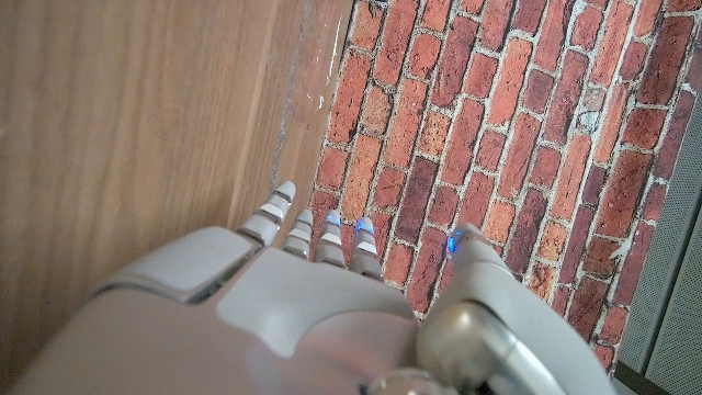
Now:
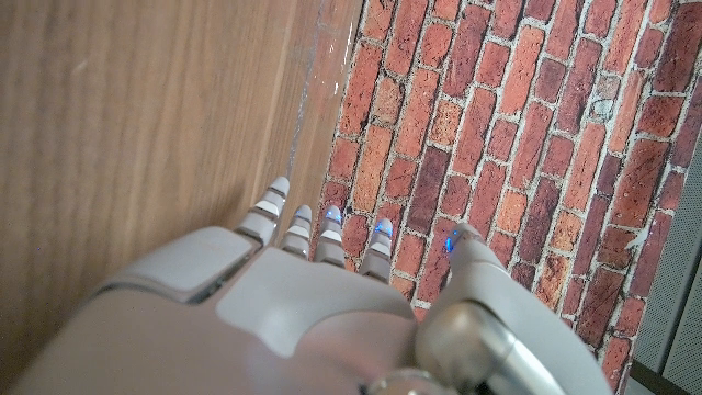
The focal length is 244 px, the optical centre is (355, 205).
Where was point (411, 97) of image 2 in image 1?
[400, 107]
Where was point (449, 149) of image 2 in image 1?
[437, 159]
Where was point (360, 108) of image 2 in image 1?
[348, 117]
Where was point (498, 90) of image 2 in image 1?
[486, 101]
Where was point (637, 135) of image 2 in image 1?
[622, 146]
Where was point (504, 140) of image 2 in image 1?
[492, 151]
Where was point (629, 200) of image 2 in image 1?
[613, 210]
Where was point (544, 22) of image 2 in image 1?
[531, 34]
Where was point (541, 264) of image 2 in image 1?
[528, 274]
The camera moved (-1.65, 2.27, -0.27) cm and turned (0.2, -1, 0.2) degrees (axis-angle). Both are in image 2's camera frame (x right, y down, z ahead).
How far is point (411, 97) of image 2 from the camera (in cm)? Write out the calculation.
Match in image 1: (400, 107)
Lens distortion: small, but non-square pixels can throw off triangulation
Estimated depth ≈ 55.5 cm
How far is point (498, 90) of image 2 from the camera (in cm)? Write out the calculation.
Match in image 1: (486, 101)
Lens distortion: small, but non-square pixels can throw off triangulation
Estimated depth ≈ 55.4 cm
